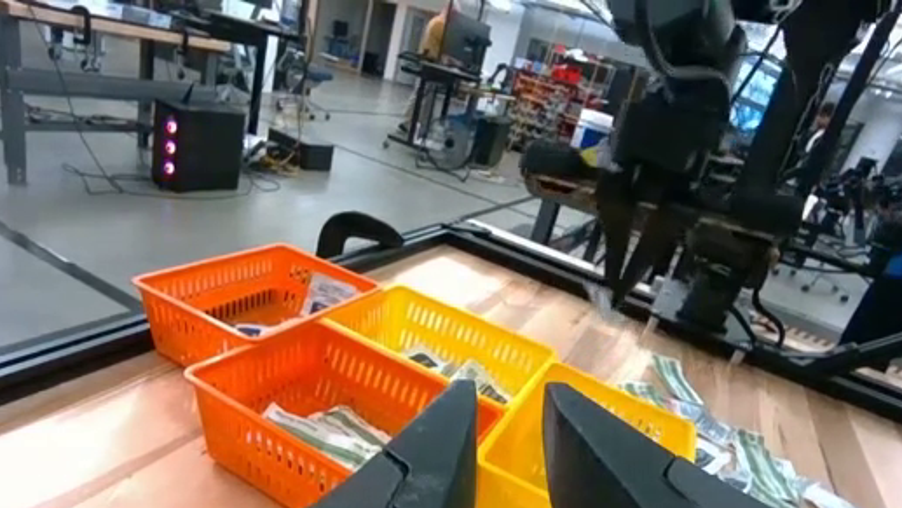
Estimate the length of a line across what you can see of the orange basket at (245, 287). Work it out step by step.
True size ≈ 15.4 cm
Edges: (150, 325), (330, 264)
Size in pixels = √((330 − 150)² + (325 − 264)²) = 190 px
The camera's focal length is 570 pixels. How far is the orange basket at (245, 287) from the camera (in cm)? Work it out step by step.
Depth = focal length × true size ÷ size in pixels = 570 × 15.4 ÷ 190 = 46.2 cm
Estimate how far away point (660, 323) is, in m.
0.70
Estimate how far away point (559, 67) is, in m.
3.83
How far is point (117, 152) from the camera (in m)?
3.23
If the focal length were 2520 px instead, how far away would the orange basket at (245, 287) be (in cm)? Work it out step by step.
Depth = focal length × true size ÷ size in pixels = 2520 × 15.4 ÷ 190 = 204.3 cm
